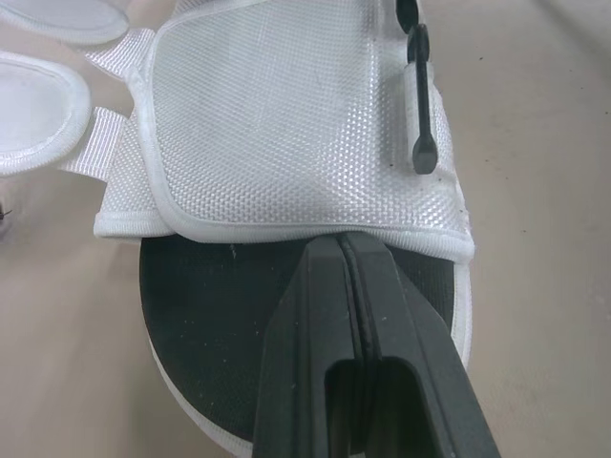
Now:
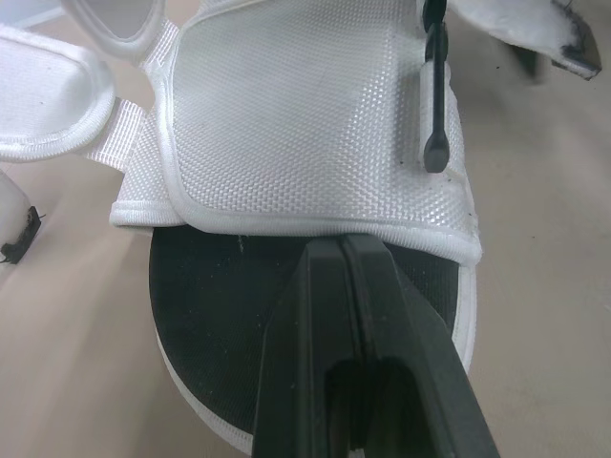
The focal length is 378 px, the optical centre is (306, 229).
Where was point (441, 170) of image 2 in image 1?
[431, 171]
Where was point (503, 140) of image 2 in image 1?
[489, 132]
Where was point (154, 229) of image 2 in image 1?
[142, 239]
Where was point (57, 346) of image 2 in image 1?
[48, 362]
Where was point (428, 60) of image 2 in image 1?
[410, 62]
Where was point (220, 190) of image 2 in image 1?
[210, 199]
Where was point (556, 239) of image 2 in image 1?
[544, 231]
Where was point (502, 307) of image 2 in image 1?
[495, 302]
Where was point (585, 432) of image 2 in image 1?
[580, 423]
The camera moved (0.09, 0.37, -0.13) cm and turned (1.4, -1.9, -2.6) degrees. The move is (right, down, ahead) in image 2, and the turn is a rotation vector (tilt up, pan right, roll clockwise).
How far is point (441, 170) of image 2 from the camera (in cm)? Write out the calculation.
Same point in image 1: (431, 171)
Lens distortion: small
Corrected for the turn = (431, 171) rotated by (-1.4, 1.9, 2.6) degrees = (447, 186)
Disparity in y = 186 - 170 = 16 px
Pixels from centre = 186 - 229 = -43 px
Depth = (focal length * move down - pixels from centre * move ahead) / disparity = (378 * 0.37 - (-43) * (-0.13)) / 16 = (139.86 - 5.59) / 16 = 134.27 / 16 = 8.4 cm
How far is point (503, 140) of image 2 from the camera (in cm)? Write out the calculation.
Same point in image 1: (489, 132)
Lens distortion: small
Corrected for the turn = (489, 132) rotated by (-1.4, 1.9, 2.6) degrees = (508, 149)
Disparity in y = 149 - 140 = 9 px, too small to triangulate
Estimated depth ≈ 14.5 cm
